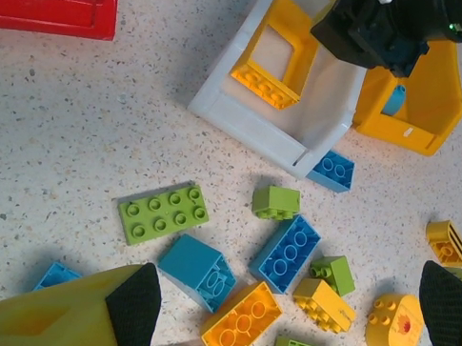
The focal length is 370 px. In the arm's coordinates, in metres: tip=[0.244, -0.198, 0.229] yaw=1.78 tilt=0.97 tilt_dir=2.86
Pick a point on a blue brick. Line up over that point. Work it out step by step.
Blue brick: pixel (282, 256)
Going straight down, the gripper lands at: (121, 282)
Gap right in the picture ≈ 0.122 m
Gap up in the picture ≈ 0.022 m
Picture right, in the arm's axes = (cos(yaw), sin(yaw)) = (cos(1.78), sin(1.78)) = (-0.208, 0.978)
Picture up, in the arm's axes = (-sin(yaw), cos(yaw)) = (-0.978, -0.208)
Move = gap right × picture right + gap up × picture up = 0.122 × (-0.208, 0.978) + 0.022 × (-0.978, -0.208) = (-0.047, 0.115) m
New position = tip + move = (0.244, -0.198) + (-0.047, 0.115) = (0.197, -0.083) m
Distance to move = √((-0.047)² + 0.115²) = 0.124 m
Lined up to begin with (within 0.02 m)? 0.124 ≥ 0.02, so no
